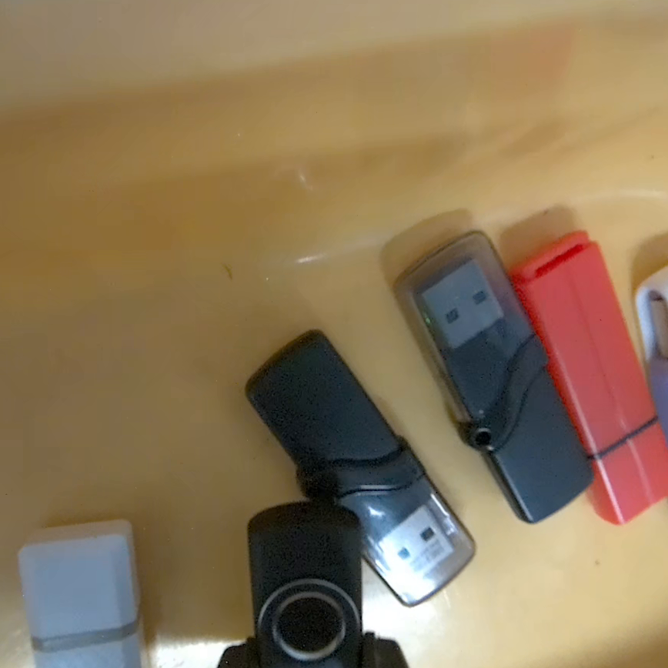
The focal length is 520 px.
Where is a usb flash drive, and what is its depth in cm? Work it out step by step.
Position in the image: (471, 323)
Endpoints: (437, 250), (559, 508)
Size in pixels = sqrt((559 - 437)**2 + (508 - 250)**2) = 285 px
Real size ~ 5.5 cm
Distance = focal length * real size / size in pixels = 520 * 5.5 / 285 = 10.0 cm
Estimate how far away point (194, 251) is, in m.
0.089
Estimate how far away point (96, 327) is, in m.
0.088
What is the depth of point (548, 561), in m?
0.111
